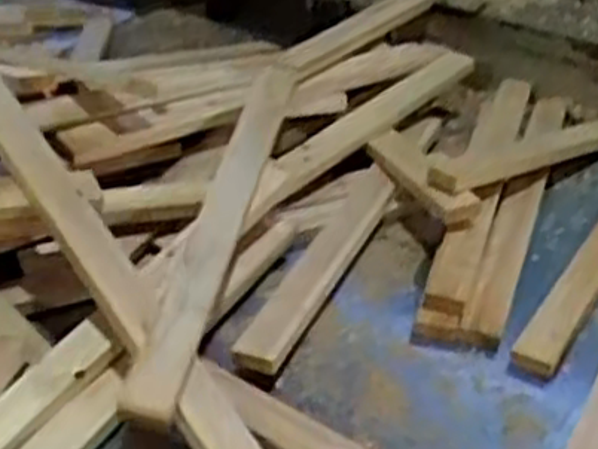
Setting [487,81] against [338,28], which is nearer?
[338,28]

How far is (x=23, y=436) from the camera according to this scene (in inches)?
30.46

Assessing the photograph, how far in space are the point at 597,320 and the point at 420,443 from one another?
0.25m

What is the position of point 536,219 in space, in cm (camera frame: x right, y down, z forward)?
(27.0, -0.6, 110.8)

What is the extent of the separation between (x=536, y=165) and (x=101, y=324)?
56.1 centimetres

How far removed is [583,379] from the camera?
862mm

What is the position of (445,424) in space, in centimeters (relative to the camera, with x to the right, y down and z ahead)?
(12.5, 17.0, 82.1)

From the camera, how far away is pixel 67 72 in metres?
1.15

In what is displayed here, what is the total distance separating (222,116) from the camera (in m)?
1.10

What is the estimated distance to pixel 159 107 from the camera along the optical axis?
1077 mm

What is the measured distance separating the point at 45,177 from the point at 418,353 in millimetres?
381

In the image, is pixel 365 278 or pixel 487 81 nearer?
pixel 365 278

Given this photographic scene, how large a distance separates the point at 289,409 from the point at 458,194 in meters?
0.31

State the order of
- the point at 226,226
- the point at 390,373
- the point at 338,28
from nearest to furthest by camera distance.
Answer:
the point at 390,373 < the point at 226,226 < the point at 338,28

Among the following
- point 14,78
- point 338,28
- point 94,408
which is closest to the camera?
point 94,408

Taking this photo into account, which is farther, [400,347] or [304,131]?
[304,131]

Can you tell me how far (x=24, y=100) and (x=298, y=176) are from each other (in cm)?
30.5

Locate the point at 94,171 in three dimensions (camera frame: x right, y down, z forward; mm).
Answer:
(-211, -54, 1022)

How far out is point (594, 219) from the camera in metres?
1.12

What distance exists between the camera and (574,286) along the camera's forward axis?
973mm

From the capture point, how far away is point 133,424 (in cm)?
76.7

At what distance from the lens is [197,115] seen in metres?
1.09

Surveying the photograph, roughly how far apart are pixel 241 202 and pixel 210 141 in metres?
0.12
